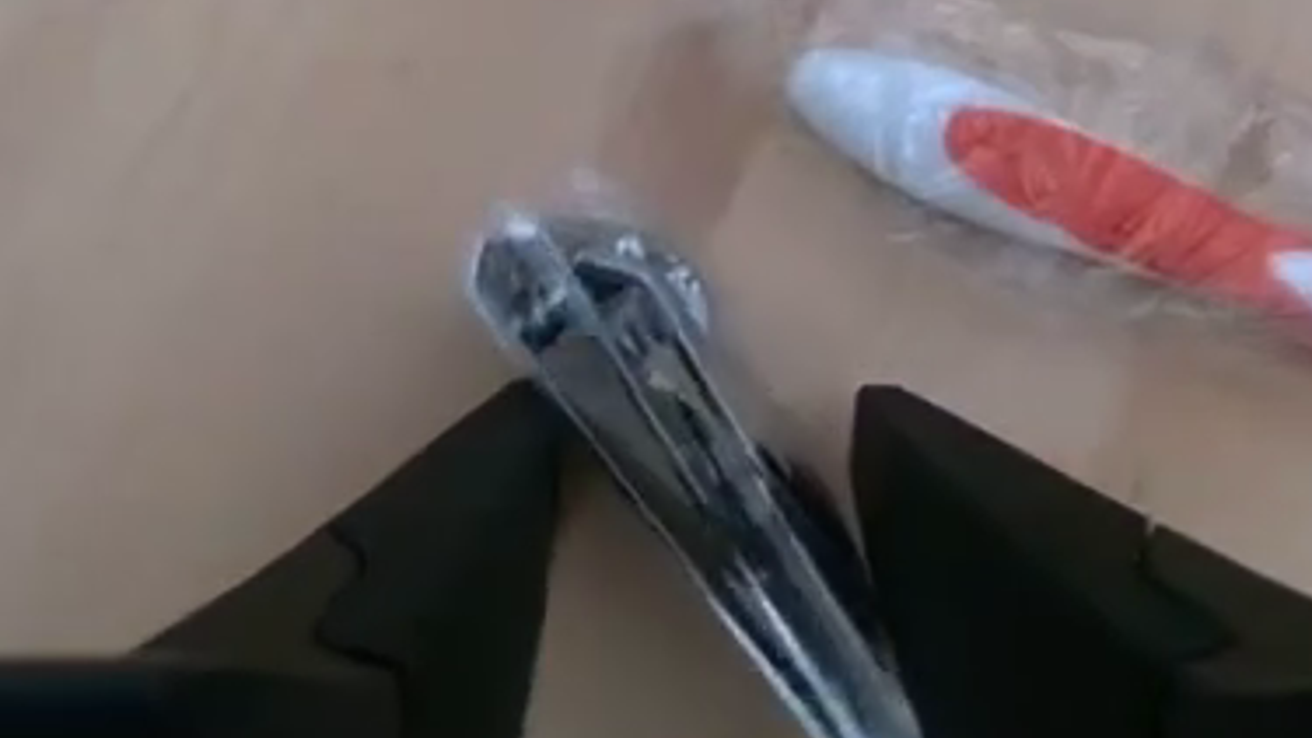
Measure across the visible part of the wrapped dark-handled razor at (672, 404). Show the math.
True span ≈ 5.3 cm
Edge pixels: (524, 211), (918, 725)
Span in pixels = √((918 - 524)² + (725 - 211)²) = 648 px
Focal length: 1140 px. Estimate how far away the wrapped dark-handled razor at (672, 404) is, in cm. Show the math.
Distance from the camera = focal length · true span / span in pixels = 1140 · 5.3 / 648 = 9.3 cm
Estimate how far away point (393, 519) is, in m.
0.078
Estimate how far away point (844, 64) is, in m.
0.100
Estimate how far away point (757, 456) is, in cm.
9.0
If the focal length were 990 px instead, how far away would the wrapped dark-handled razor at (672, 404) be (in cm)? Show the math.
Distance from the camera = focal length · true span / span in pixels = 990 · 5.3 / 648 = 8.1 cm
